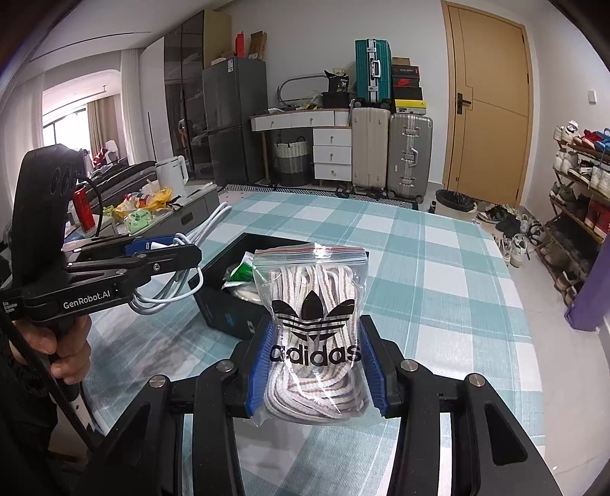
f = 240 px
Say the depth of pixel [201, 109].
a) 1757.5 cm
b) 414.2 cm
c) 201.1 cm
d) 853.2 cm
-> c) 201.1 cm
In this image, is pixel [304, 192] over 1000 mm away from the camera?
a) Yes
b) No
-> a) Yes
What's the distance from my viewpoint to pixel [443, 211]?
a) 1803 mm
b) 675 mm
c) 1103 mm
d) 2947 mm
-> c) 1103 mm
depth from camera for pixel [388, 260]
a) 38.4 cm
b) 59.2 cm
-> a) 38.4 cm
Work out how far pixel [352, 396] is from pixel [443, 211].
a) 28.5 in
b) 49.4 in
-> b) 49.4 in
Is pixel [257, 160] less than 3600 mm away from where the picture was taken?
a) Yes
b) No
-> a) Yes
